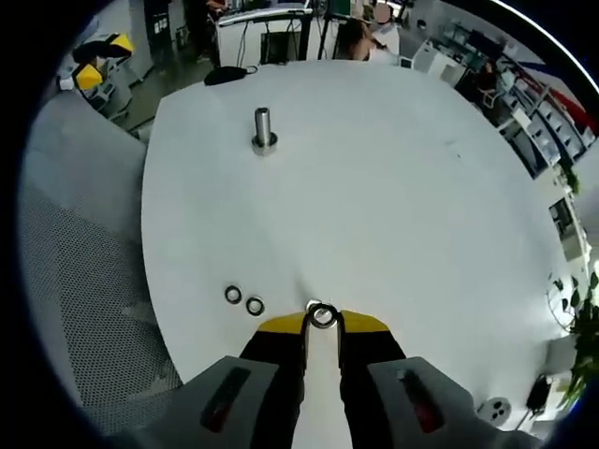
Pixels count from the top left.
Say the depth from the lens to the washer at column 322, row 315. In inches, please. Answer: 4.8 in.
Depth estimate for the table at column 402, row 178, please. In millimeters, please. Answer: 270 mm.
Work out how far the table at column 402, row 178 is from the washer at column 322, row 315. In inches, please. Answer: 9.2 in.
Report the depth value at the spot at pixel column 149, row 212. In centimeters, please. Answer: 20.1 cm.
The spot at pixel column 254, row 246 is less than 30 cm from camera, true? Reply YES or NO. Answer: YES.
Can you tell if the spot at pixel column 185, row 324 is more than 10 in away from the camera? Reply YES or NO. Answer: NO.
